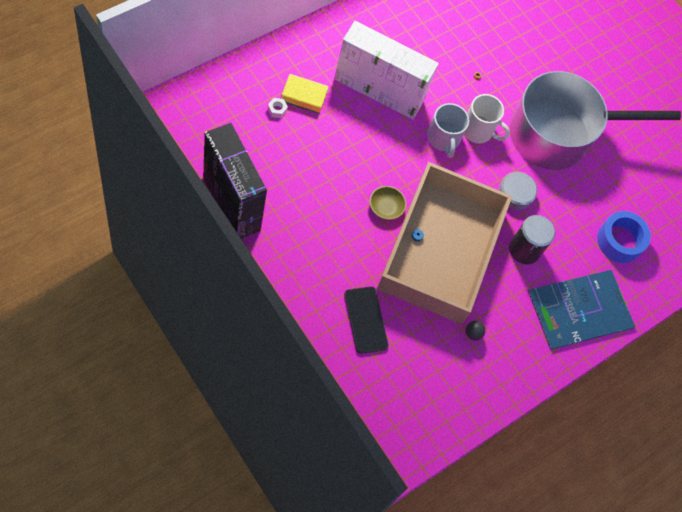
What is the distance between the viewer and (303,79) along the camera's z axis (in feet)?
7.894

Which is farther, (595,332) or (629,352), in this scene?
(629,352)

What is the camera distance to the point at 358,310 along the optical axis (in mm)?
2222

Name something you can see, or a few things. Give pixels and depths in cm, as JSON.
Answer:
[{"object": "mug", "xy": [485, 119], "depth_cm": 246.2}, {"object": "book", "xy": [580, 309], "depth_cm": 229.3}]

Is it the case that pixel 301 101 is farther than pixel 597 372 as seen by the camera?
No

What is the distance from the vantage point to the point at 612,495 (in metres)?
2.984

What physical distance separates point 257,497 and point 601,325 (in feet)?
3.611

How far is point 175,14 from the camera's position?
218.8cm

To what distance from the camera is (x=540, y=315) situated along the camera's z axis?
2.274 m

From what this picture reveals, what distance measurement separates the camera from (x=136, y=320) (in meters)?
2.998

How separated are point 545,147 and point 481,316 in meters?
0.418

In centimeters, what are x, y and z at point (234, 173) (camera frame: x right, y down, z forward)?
(-21.5, -16.6, 209.6)

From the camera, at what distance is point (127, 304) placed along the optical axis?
3013 mm

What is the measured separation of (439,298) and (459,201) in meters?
0.285

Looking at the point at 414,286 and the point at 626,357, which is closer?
the point at 414,286

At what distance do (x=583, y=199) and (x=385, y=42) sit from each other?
585mm

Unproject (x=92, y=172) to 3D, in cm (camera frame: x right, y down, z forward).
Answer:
(-75.5, -25.2, 316.3)

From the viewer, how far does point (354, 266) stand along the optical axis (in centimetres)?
227.0
